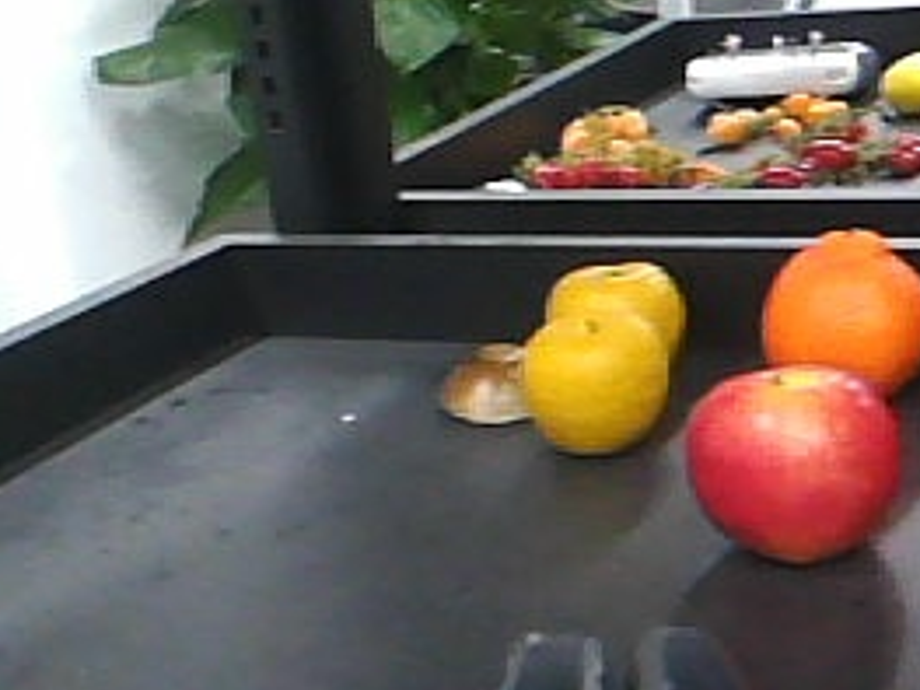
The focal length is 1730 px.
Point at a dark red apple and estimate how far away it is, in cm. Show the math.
Pixel: (788, 446)
Edge pixels: (687, 464), (897, 464)
Size in pixels = 897 - 687 = 210 px
Physical size ≈ 9.4 cm
Distance = focal length × physical size / size in pixels = 1730 × 9.4 / 210 = 77.4 cm
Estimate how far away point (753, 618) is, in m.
0.748
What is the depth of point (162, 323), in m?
1.148
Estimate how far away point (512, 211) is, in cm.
123.6
